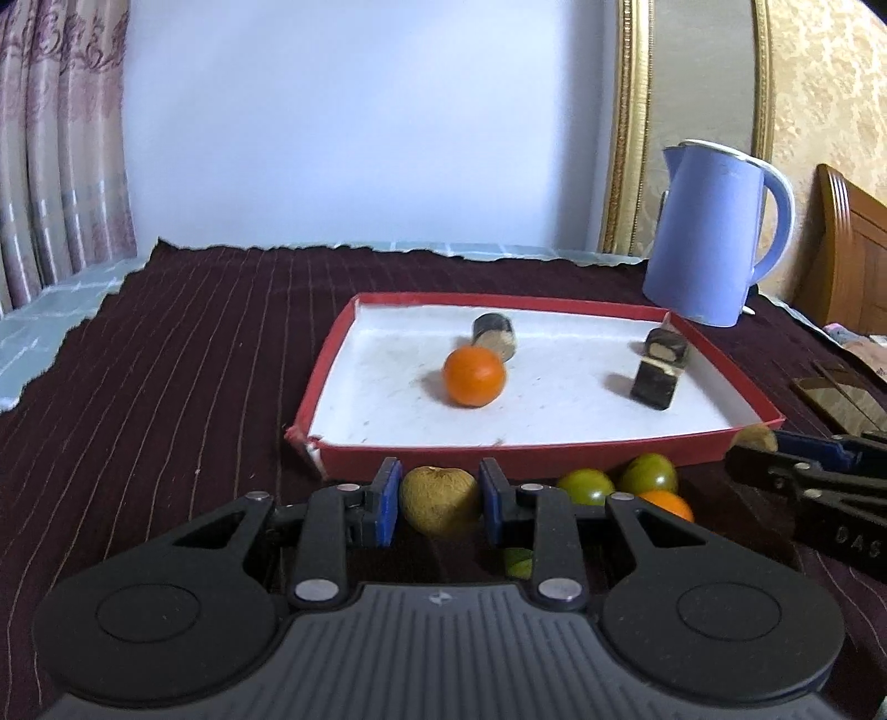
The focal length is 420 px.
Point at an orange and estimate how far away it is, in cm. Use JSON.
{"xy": [472, 368], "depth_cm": 26.9}
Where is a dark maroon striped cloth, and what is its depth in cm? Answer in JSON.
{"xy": [161, 411], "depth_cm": 25.3}
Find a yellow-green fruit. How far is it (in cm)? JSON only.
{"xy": [438, 498], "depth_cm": 12.8}
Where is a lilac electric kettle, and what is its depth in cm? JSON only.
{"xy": [703, 271], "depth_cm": 43.8}
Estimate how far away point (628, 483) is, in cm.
19.8
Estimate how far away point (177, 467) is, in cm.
21.0
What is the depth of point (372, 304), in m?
0.355
